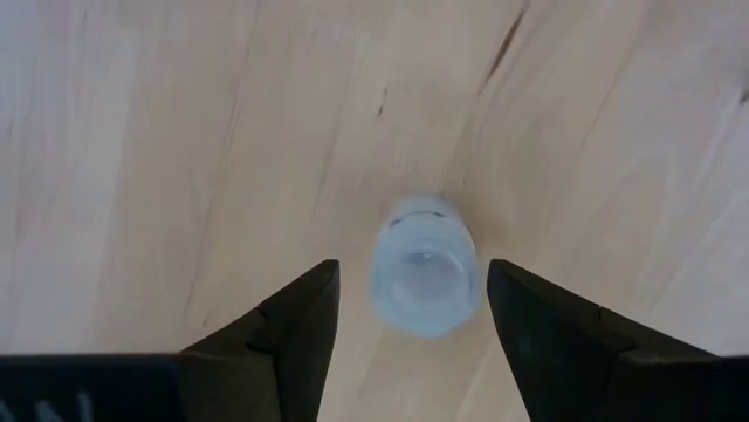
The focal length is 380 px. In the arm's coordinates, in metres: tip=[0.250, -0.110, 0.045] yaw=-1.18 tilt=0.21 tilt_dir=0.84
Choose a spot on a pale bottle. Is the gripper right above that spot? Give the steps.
Pale bottle: at (424, 264)
Spot straight below the gripper: (412, 281)
Gap right in the picture ~ 0.004 m
Gap up in the picture ~ 0.006 m
Picture right, in the arm's axes = (cos(yaw), sin(yaw)) = (cos(-1.18), sin(-1.18)) = (0.381, -0.925)
Picture up, in the arm's axes = (-sin(yaw), cos(yaw)) = (0.925, 0.381)
Move = gap right * picture right + gap up * picture up = 0.004 * (0.381, -0.925) + 0.006 * (0.925, 0.381) = (0.007, -0.001) m
Target = tip + move = (0.250, -0.110) + (0.007, -0.001) = (0.257, -0.111) m
Distance to move = sqrt(0.007**2 + (-0.001)**2) = 0.007 m
Lined up (within 0.02 m)? 0.007 < 0.02, so yes
